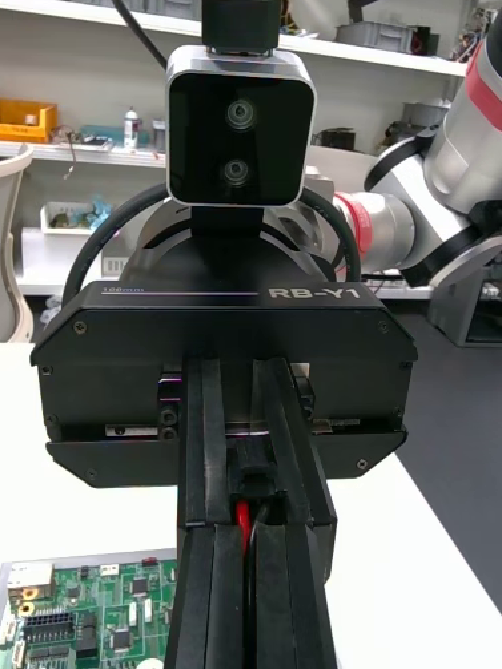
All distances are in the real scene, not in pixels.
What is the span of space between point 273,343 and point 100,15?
8.110ft

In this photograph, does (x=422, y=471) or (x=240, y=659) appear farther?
(x=422, y=471)

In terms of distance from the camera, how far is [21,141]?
2347mm

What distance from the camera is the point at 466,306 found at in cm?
293.1

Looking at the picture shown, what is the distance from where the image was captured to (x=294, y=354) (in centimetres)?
16.2

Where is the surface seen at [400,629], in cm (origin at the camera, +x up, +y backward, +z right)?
(-29.2, -52.6, 14.8)

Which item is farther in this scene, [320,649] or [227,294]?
[227,294]

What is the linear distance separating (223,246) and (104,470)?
0.297 ft

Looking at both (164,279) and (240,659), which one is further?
(164,279)

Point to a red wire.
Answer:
(244, 534)

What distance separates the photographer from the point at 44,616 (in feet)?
1.08

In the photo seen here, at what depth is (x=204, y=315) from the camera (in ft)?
0.50

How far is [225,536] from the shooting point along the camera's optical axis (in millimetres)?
106

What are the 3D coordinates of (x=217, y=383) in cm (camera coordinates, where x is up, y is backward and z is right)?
(-1.3, -14.6, -0.9)

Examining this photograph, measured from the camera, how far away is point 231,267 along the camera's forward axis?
18.4 centimetres

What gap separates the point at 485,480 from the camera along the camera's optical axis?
6.311 ft

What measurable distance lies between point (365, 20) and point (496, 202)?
2797 millimetres

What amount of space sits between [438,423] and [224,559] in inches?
90.78
